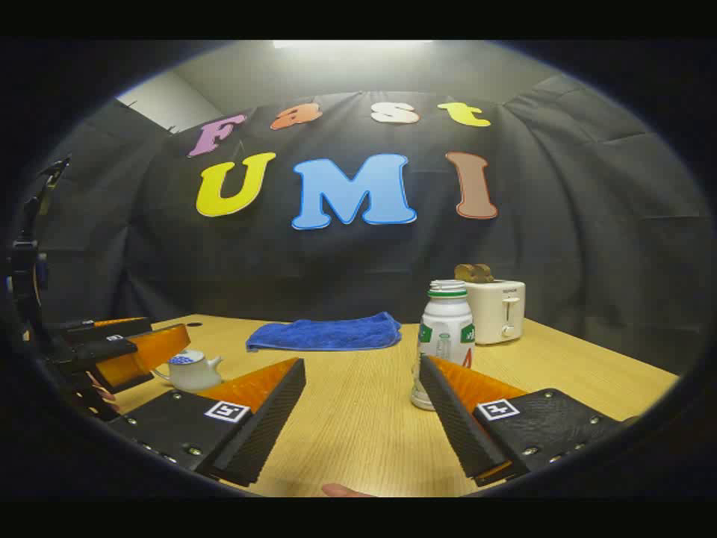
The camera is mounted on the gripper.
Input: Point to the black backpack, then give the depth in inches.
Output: I don't see a black backpack.
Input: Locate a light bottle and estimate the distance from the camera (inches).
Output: [445, 337], 8.0 inches
